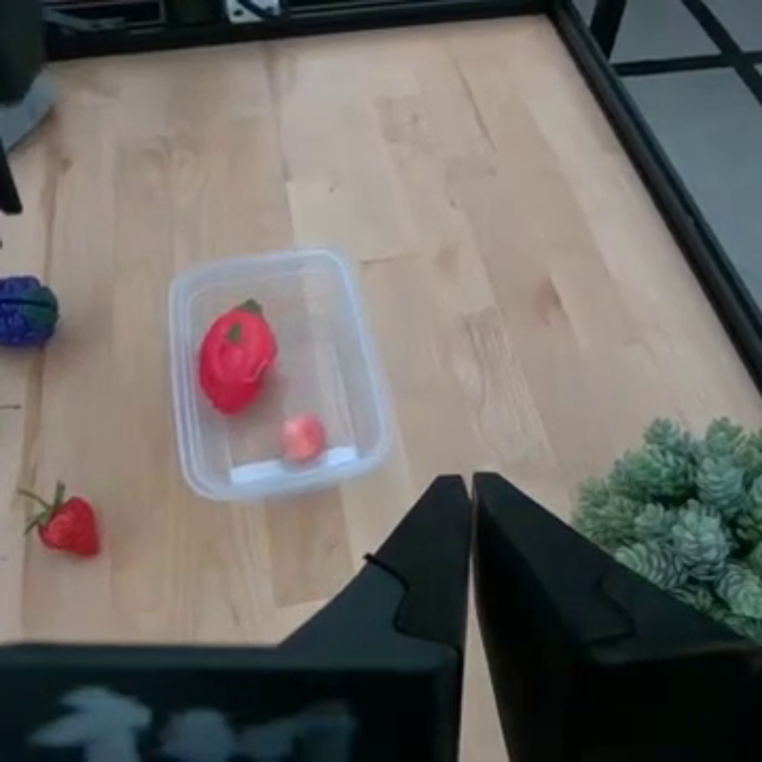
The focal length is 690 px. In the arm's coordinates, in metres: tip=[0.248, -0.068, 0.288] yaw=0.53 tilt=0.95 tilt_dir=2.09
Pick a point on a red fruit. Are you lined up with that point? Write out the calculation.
Red fruit: at (303, 432)
Going straight down, the gripper lands at: (411, 737)
Offset right in the picture: about -0.067 m
Offset up in the picture: about 0.172 m
Picture right, in the arm's axes = (cos(yaw), sin(yaw)) = (cos(0.53), sin(0.53)) = (0.863, 0.506)
Picture up, in the arm's axes = (-sin(yaw), cos(yaw)) = (-0.506, 0.863)
Move = offset right * picture right + offset up * picture up = -0.067 * (0.863, 0.506) + 0.172 * (-0.506, 0.863) = (-0.145, 0.115) m
Target = tip + move = (0.248, -0.068) + (-0.145, 0.115) = (0.103, 0.047) m
Length of the move = sqrt((-0.145)^2 + 0.115^2) = 0.185 m
Lined up (within 0.02 m)? 0.185 >= 0.02, so no
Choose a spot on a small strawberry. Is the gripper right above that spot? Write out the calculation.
Small strawberry: at (68, 530)
Going straight down, the gripper lands at: (411, 737)
Offset right in the picture: about -0.195 m
Offset up in the picture: about 0.102 m
Picture right, in the arm's axes = (cos(yaw), sin(yaw)) = (cos(0.53), sin(0.53)) = (0.863, 0.506)
Picture up, in the arm's axes = (-sin(yaw), cos(yaw)) = (-0.506, 0.863)
Move = offset right * picture right + offset up * picture up = -0.195 * (0.863, 0.506) + 0.102 * (-0.506, 0.863) = (-0.220, -0.011) m
Target = tip + move = (0.248, -0.068) + (-0.220, -0.011) = (0.028, -0.079) m
Length of the move = sqrt((-0.220)^2 + (-0.011)^2) = 0.220 m
Lined up (within 0.02 m)? 0.220 >= 0.02, so no
